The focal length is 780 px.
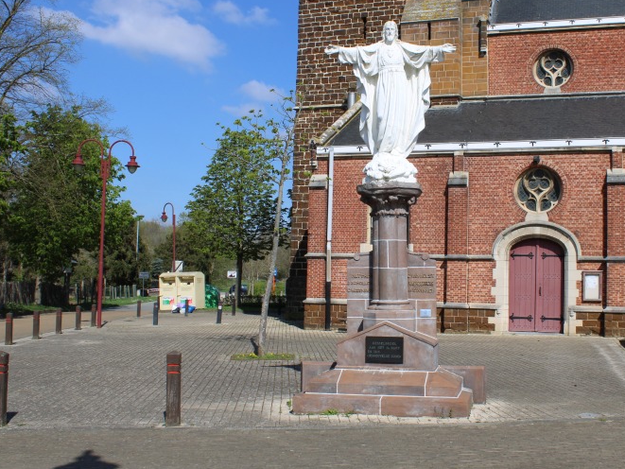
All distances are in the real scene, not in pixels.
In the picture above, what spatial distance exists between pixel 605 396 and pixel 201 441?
6.07 meters

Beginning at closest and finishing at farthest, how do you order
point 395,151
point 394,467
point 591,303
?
point 394,467 → point 395,151 → point 591,303

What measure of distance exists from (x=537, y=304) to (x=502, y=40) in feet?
28.6

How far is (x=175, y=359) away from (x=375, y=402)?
249cm

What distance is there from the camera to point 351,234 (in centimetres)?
2232

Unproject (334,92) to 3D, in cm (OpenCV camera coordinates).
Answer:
(76, -494, 2713)

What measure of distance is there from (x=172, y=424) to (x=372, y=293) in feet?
9.97

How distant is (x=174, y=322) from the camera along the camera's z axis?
27451 millimetres

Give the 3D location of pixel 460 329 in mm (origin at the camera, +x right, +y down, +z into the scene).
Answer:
(4013, 2586, 21058)

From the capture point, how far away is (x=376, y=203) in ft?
33.7

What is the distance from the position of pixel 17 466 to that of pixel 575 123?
58.8 ft

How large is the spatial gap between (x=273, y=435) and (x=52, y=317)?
25715 millimetres

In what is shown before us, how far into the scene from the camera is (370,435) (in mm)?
8614

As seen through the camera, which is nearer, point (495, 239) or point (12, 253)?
point (495, 239)

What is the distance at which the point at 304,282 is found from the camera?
2713 centimetres

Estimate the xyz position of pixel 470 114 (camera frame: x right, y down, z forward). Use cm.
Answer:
(474, -359, 2316)

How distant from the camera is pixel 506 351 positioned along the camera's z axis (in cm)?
1691

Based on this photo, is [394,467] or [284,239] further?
[284,239]

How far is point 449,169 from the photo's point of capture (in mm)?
21363

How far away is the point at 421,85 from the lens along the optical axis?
10.6 metres

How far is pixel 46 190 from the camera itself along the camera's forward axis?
116 ft

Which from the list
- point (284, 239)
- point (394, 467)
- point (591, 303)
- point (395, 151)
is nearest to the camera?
point (394, 467)
